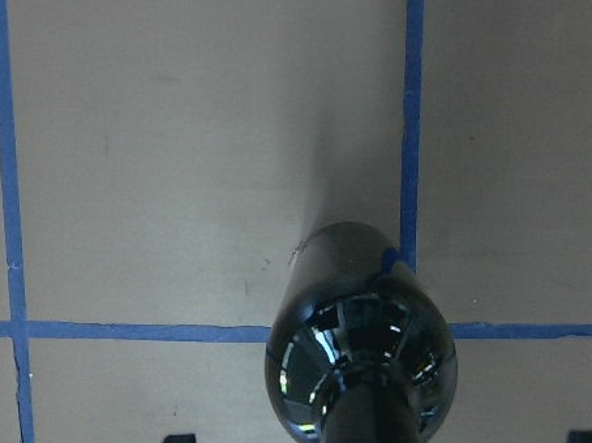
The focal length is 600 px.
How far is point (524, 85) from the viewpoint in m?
0.35

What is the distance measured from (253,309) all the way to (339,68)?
0.15m

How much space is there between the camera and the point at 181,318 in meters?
0.38

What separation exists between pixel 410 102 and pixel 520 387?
0.634 feet

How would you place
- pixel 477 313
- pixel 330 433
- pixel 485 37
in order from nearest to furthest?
1. pixel 330 433
2. pixel 485 37
3. pixel 477 313

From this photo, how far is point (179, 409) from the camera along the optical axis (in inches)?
15.26

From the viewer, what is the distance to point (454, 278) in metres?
0.37

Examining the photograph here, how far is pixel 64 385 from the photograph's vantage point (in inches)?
15.30

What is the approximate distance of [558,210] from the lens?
0.36 metres

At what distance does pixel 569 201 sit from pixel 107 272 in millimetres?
284

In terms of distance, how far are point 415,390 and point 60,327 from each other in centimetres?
25.8

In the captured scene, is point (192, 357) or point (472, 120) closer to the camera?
point (472, 120)

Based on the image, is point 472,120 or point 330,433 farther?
point 472,120

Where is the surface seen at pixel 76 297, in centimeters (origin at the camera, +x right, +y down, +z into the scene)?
(-13.5, 4.7, 38.0)

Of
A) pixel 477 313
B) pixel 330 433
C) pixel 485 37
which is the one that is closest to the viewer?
pixel 330 433

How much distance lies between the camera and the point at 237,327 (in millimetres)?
377

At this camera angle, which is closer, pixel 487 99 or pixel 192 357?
pixel 487 99

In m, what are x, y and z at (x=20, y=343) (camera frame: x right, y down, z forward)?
(-0.171, 0.076, 0.386)

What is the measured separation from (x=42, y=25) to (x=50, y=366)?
20.6 centimetres

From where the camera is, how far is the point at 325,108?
1.163 feet

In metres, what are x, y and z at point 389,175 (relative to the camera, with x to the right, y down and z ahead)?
(0.056, -0.028, 0.359)

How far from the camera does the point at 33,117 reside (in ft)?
1.19

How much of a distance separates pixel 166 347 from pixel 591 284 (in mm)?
267
